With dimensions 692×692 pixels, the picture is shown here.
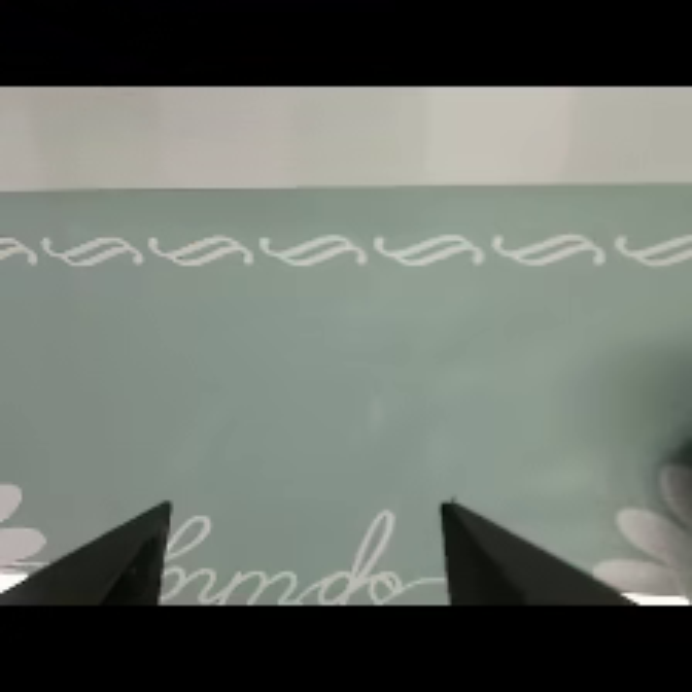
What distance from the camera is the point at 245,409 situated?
24.1cm

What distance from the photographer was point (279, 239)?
222mm

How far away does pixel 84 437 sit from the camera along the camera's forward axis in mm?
252

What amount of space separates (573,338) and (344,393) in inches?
2.90

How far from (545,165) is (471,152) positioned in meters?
0.02

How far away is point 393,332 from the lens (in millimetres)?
227

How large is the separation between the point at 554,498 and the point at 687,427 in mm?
46

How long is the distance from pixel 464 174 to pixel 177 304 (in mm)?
99

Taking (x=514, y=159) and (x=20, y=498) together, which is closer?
(x=514, y=159)

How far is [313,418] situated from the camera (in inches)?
9.41

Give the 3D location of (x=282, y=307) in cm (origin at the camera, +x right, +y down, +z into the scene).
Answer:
(-0.6, -2.5, 22.9)

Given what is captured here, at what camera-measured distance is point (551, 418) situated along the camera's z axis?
229 mm

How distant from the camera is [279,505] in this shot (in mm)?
251

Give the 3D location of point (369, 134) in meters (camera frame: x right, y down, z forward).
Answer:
(0.020, -0.074, 0.209)

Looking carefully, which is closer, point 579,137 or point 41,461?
point 579,137

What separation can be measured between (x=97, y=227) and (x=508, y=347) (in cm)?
13.7

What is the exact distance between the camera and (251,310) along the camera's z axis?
0.755ft

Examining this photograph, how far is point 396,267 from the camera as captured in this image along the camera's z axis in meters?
0.22

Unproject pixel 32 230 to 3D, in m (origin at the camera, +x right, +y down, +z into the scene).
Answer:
(-0.087, -0.051, 0.231)

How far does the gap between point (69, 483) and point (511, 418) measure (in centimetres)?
15.7
